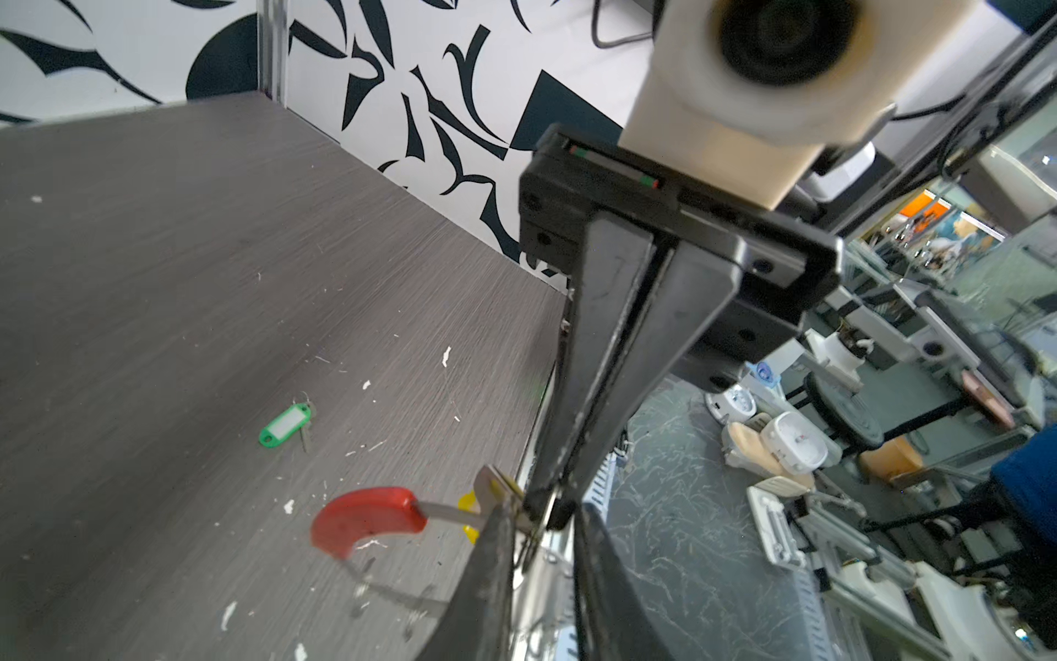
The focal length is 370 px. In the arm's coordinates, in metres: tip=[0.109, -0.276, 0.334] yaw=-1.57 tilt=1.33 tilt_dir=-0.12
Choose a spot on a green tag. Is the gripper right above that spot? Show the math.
Green tag: pixel (284, 431)
Spot straight below the gripper: below the picture
Offset right in the picture ≈ -0.127 m
Offset up in the picture ≈ 0.169 m
Picture right, in the arm's axes = (cos(yaw), sin(yaw)) = (cos(-1.57), sin(-1.57)) = (0.001, -1.000)
Picture up, in the arm's axes = (-sin(yaw), cos(yaw)) = (1.000, 0.001)
Move = offset right × picture right + offset up × picture up = -0.127 × (0.001, -1.000) + 0.169 × (1.000, 0.001) = (0.169, 0.127) m
Goal = tip + move = (0.109, -0.276) + (0.169, 0.127) = (0.278, -0.149) m
Length of the move = √(0.169² + 0.127²) = 0.211 m
Lined up (within 0.02 m)? 0.211 ≥ 0.02, so no
